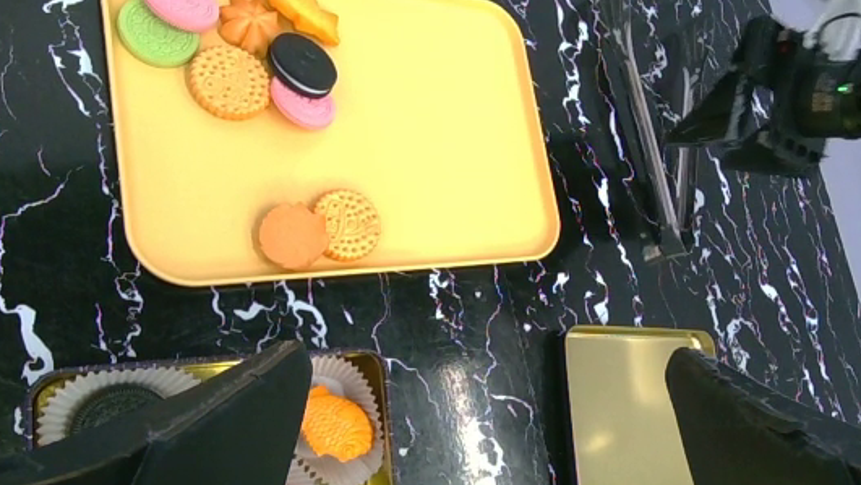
If the gripper moved left, as seen from its wrist camera, would that carry it toward the green cookie at <149, 38>?
Answer:
yes
If you faced the camera, which of your ears, right or left, would be nearer to the green cookie at <149, 38>?
Answer:
right
